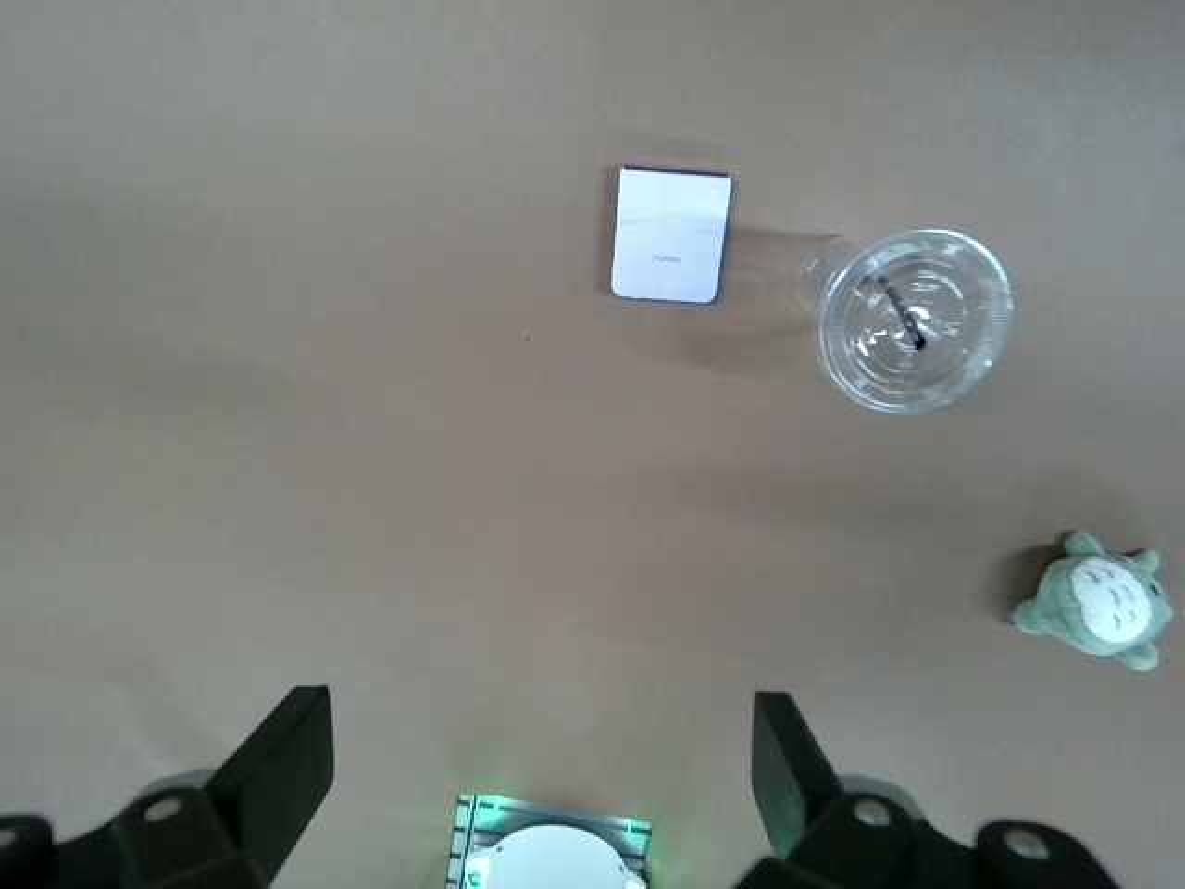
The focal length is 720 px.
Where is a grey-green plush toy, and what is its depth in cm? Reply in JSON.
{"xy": [1100, 601], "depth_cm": 53.1}
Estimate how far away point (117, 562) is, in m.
0.619
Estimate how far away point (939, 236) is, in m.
0.361
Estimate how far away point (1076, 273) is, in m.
0.499
